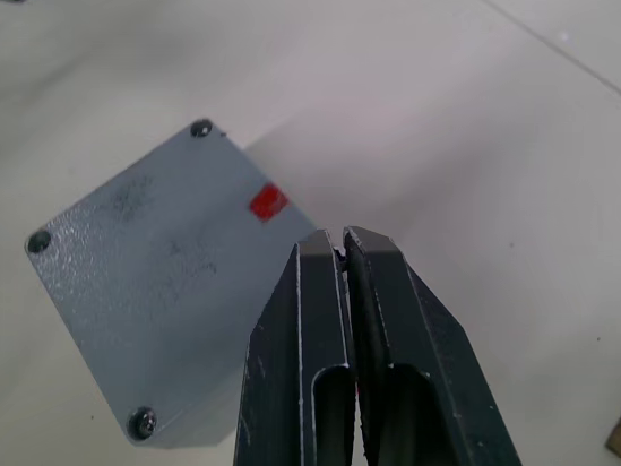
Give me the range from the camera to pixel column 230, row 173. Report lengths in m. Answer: 0.138 meters
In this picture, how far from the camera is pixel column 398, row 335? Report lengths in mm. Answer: 64 millimeters
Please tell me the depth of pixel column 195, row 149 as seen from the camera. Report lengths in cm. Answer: 14.4 centimeters
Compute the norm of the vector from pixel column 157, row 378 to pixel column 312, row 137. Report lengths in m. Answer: 0.128 meters
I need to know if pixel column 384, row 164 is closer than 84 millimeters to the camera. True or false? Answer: False
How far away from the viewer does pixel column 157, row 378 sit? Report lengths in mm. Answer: 111 millimeters
